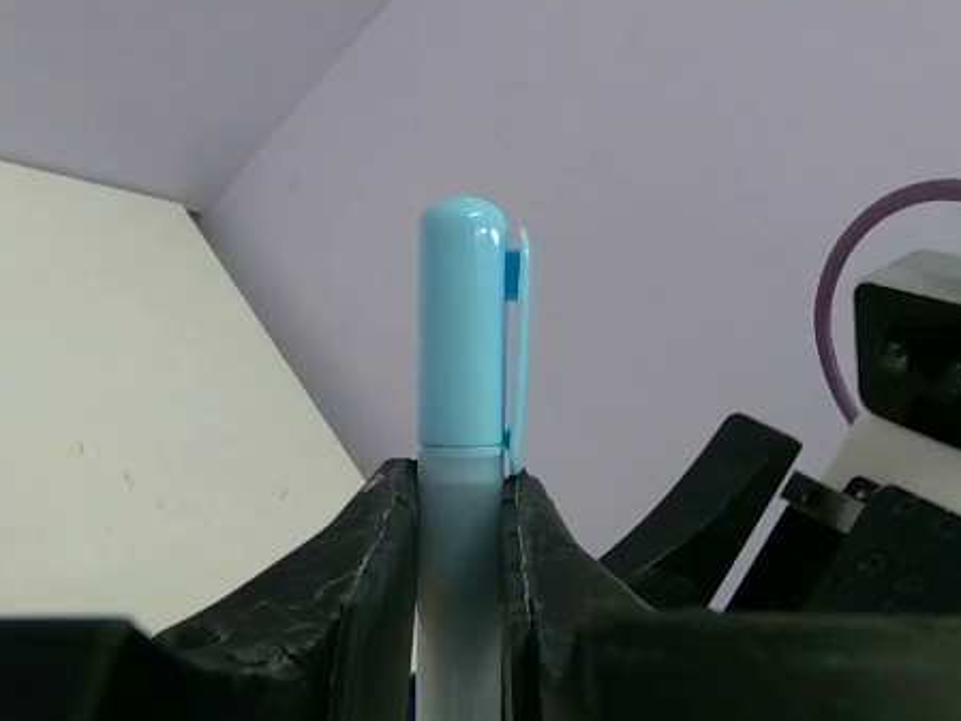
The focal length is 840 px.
the blue marker distance (gripper tips): 4 centimeters.
